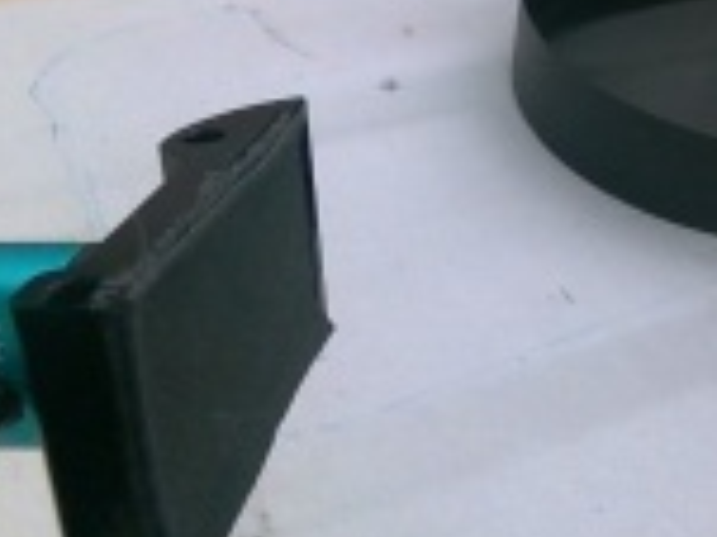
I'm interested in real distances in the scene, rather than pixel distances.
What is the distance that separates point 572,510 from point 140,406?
14.4 centimetres

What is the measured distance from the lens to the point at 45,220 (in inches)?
10.77

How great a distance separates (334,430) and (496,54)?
6.20 inches

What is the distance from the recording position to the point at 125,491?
0.078 m

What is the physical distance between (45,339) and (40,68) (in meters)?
0.270

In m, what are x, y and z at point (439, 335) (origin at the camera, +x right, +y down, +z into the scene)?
(0.019, 0.015, 0.239)

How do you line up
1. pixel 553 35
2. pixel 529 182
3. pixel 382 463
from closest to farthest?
pixel 382 463 < pixel 529 182 < pixel 553 35

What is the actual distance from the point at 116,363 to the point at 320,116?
23.7cm

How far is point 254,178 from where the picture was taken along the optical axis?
0.089 meters

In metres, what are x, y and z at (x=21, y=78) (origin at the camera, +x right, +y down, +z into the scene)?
(-0.095, -0.056, 0.323)

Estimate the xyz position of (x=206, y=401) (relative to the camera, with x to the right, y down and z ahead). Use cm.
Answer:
(-1.1, 1.0, 8.4)

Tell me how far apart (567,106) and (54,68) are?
0.154 meters

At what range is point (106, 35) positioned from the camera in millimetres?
341

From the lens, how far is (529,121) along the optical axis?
0.299 metres

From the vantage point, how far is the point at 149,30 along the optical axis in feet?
1.125

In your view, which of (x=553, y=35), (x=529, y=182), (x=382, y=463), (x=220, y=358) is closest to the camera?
(x=220, y=358)

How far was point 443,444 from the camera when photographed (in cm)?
21.7

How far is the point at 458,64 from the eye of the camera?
1.073 feet

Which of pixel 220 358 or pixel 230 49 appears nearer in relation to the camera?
pixel 220 358

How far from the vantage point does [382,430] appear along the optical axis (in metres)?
0.221

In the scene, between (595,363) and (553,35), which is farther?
(553,35)

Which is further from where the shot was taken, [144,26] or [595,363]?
[144,26]
